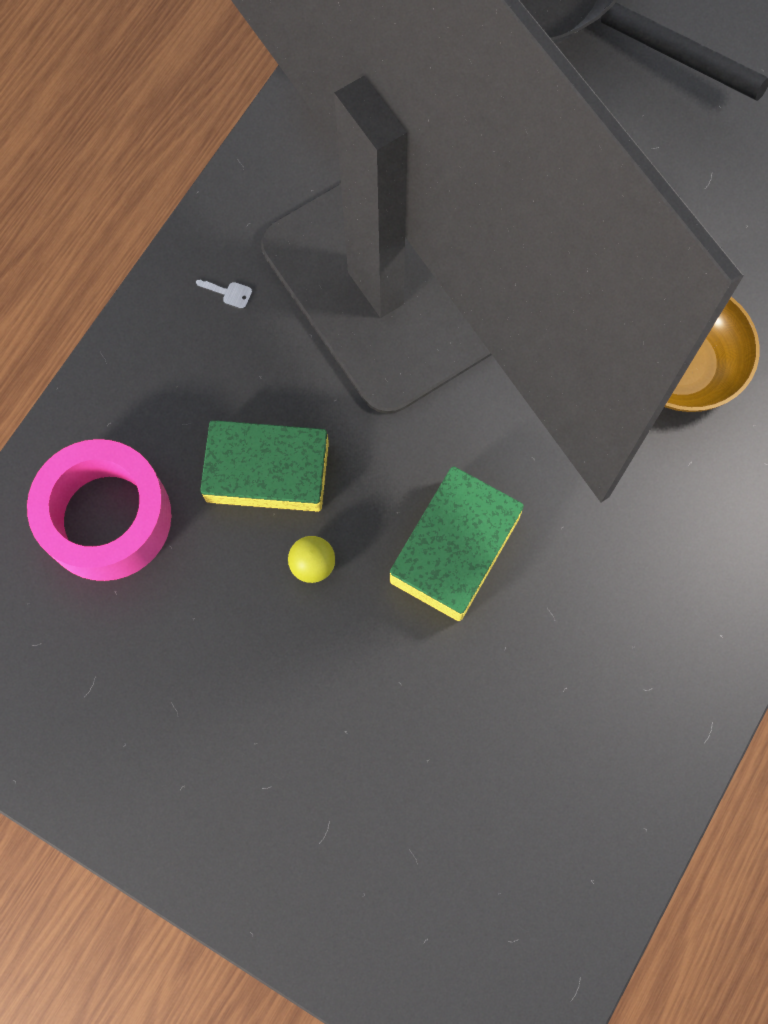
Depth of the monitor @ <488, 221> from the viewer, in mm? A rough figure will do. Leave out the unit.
793
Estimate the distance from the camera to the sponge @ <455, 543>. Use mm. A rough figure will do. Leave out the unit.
999
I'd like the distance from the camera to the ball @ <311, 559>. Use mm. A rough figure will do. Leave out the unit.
995
